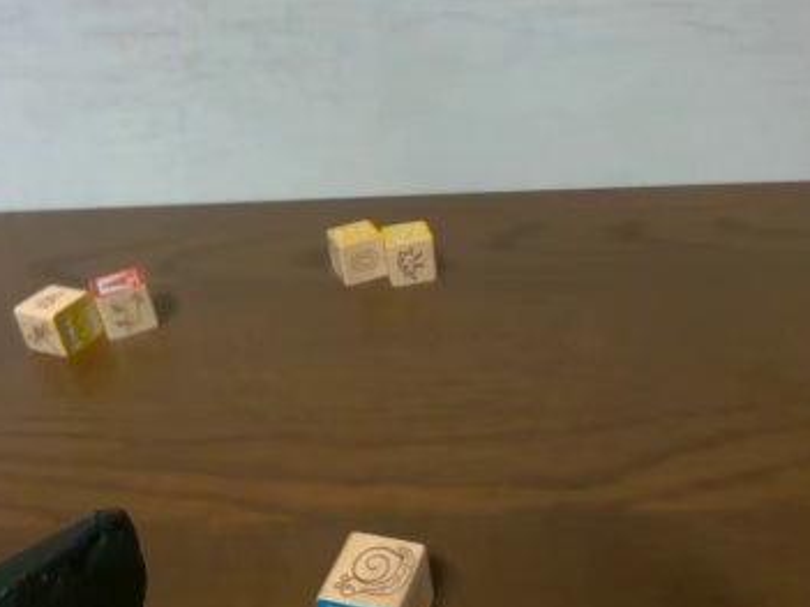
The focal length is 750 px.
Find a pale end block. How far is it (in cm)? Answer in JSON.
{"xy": [356, 245], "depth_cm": 47.6}
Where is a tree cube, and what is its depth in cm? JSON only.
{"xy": [377, 587], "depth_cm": 25.7}
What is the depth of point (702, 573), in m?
0.287
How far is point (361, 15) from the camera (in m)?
0.537
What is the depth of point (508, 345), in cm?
42.4
